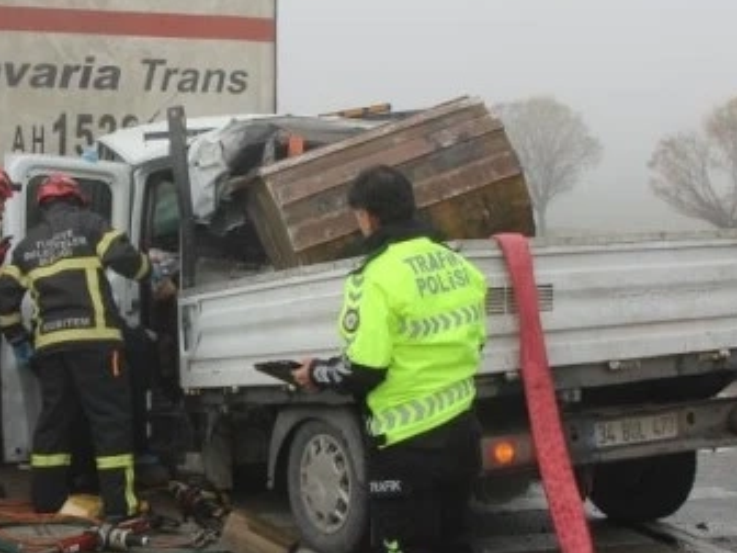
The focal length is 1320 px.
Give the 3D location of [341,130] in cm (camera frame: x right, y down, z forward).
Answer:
(-16, -82, 738)

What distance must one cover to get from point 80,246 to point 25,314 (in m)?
0.77

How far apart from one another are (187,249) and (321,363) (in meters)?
2.63

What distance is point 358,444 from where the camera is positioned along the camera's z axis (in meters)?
5.76

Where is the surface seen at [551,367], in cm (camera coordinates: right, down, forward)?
(77, 38, 568)

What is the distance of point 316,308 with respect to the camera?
222 inches

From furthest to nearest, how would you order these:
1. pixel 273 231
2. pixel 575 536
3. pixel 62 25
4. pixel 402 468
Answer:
1. pixel 62 25
2. pixel 273 231
3. pixel 575 536
4. pixel 402 468

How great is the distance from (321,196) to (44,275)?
56.8 inches

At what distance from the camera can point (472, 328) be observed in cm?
443

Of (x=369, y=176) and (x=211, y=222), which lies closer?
(x=369, y=176)

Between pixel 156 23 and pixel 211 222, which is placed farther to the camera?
pixel 156 23

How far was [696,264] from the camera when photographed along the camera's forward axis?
614cm

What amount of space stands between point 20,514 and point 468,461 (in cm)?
327

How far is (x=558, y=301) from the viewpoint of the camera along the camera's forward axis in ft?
18.6

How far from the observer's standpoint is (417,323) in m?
4.29

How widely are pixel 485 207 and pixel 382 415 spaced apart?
257 centimetres

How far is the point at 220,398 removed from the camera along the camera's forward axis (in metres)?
6.53

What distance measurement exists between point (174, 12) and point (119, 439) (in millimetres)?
3759

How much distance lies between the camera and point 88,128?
8.99m

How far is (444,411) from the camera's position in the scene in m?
4.35

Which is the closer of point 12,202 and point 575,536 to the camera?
point 575,536

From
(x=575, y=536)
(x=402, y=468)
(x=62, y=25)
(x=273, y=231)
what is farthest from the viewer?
(x=62, y=25)

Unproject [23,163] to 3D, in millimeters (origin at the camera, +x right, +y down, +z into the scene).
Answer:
(-1963, -643, 7357)
